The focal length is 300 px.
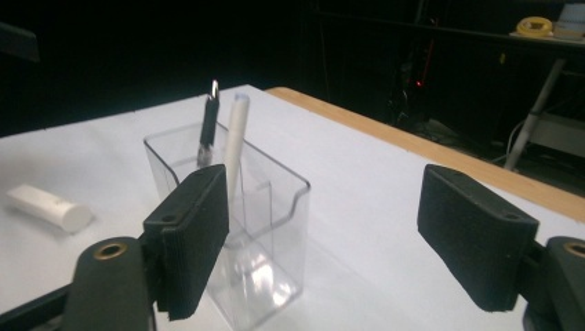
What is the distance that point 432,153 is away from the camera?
1.529 ft

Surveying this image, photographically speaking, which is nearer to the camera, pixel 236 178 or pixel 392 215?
pixel 236 178

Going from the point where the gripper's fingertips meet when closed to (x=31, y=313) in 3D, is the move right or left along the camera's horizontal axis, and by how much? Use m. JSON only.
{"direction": "left", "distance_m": 0.052}

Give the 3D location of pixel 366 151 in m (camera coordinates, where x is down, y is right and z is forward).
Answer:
(-0.021, 0.107, 0.436)

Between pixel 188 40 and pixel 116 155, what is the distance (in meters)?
0.57

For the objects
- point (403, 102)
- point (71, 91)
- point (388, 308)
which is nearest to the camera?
point (388, 308)

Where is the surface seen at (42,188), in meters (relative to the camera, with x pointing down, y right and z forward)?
(0.026, -0.282, 0.335)

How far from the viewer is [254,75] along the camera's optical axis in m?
1.14

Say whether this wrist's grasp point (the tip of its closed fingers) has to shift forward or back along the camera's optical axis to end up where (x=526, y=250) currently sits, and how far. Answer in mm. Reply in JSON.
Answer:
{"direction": "back", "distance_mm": 49}

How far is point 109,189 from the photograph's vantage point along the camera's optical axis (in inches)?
13.37

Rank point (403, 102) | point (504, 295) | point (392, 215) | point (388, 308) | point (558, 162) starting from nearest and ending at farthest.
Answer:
1. point (504, 295)
2. point (388, 308)
3. point (392, 215)
4. point (558, 162)
5. point (403, 102)

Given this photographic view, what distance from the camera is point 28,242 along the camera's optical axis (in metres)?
0.27

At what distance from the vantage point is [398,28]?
113.9cm

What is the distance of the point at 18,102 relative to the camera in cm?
58.3

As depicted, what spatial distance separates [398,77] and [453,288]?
1710 millimetres

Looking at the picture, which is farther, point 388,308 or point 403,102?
point 403,102

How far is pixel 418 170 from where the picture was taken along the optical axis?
0.40 m

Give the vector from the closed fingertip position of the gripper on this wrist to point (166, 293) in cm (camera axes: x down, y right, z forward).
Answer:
(2.0, -3.5, -5.0)

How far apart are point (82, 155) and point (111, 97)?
37.5cm

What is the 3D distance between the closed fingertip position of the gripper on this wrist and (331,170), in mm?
281

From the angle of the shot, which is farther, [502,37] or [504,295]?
[502,37]

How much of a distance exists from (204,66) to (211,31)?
110 mm

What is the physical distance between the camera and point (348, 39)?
4.984 ft

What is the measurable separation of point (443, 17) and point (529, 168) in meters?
1.01

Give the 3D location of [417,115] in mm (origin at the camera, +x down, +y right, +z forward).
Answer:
(-348, 865, 2074)

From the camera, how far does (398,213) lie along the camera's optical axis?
32.1cm

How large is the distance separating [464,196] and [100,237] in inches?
12.04
